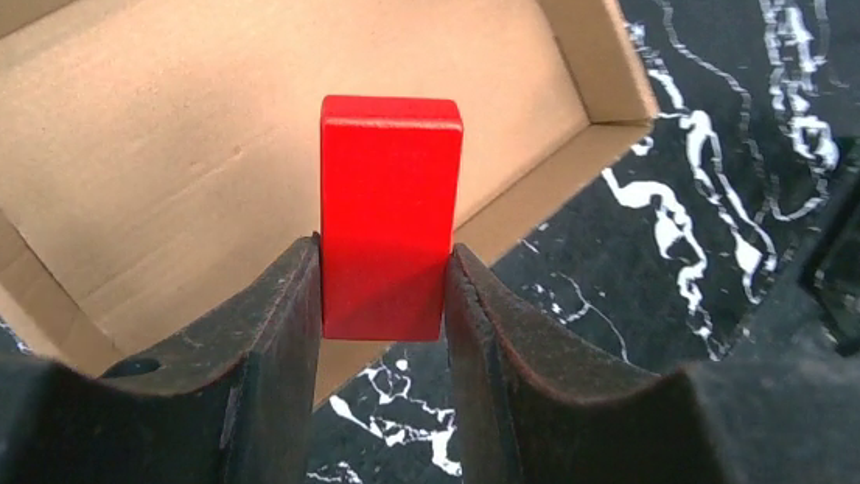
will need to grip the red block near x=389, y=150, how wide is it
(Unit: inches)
About 1.1 inches, judging by the image.
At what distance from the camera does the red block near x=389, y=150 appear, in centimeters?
11.9 centimeters, roughly.
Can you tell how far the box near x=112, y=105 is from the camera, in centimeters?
Roughly 17.7 centimeters from the viewpoint.
